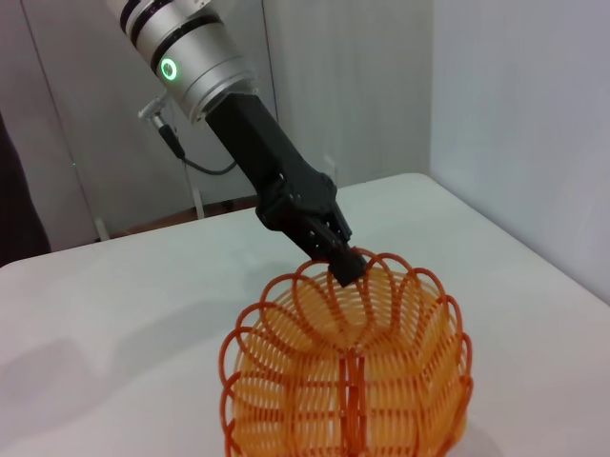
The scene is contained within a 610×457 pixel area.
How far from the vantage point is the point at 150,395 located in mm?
504

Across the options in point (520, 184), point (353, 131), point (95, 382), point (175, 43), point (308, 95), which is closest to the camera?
point (175, 43)

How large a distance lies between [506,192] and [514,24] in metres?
0.191

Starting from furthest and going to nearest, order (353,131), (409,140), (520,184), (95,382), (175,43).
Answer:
(353,131), (409,140), (520,184), (95,382), (175,43)

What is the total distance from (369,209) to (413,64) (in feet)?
1.118

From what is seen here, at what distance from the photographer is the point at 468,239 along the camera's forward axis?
69.5cm

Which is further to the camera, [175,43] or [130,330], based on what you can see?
[130,330]

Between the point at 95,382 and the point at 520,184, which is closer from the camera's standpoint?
the point at 95,382

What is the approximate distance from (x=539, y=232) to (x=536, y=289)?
80 mm

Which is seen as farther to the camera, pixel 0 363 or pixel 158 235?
pixel 158 235

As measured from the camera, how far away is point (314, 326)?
440mm

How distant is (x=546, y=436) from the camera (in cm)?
44.2

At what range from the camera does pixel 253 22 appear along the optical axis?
5.517 feet

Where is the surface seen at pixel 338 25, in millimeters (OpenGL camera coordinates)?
(59, 440, -1243)

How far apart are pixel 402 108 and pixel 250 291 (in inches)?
22.42

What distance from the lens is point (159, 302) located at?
622mm

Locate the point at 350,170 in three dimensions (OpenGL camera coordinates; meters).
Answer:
(0.096, 0.146, -1.415)

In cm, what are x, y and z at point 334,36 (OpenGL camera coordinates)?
(5.1, 42.9, -128.3)

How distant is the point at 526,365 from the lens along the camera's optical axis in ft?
1.671

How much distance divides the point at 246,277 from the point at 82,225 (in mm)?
1268

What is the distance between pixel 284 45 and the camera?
1.640 metres

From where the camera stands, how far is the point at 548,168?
61.1 cm

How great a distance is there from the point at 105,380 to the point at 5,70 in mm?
1226
